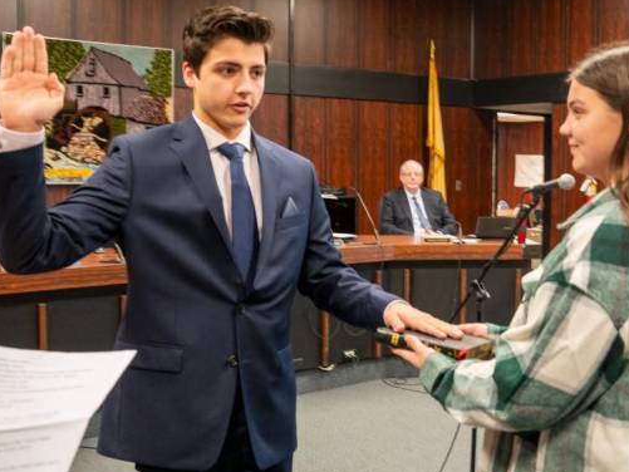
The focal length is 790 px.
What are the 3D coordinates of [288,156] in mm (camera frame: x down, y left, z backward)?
(-182, 60, -1805)

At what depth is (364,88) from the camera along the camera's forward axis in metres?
8.55

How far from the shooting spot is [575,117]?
4.40 ft

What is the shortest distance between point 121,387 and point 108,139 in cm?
557

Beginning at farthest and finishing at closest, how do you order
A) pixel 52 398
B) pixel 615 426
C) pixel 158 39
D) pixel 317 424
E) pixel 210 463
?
pixel 158 39, pixel 317 424, pixel 210 463, pixel 615 426, pixel 52 398

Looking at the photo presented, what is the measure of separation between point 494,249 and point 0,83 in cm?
464

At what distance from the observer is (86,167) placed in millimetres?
6826

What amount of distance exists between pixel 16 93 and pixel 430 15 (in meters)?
8.34

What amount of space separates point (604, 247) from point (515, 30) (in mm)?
8339

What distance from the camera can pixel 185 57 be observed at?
1.70 metres

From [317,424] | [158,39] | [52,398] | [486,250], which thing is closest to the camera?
[52,398]

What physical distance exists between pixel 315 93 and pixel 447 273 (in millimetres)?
3366

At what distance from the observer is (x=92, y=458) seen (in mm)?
3950

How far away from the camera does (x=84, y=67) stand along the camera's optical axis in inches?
267

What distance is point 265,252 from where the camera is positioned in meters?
1.62

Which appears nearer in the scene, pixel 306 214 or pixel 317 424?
pixel 306 214

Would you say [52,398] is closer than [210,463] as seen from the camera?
Yes

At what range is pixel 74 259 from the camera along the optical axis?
4.94 feet

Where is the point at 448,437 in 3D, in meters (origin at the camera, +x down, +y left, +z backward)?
(1.09, -0.73, -4.25)

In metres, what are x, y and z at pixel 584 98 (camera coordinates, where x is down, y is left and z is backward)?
(-0.23, -0.46, -1.32)

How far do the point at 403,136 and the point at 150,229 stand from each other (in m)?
7.55

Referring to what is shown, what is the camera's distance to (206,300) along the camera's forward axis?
5.10ft
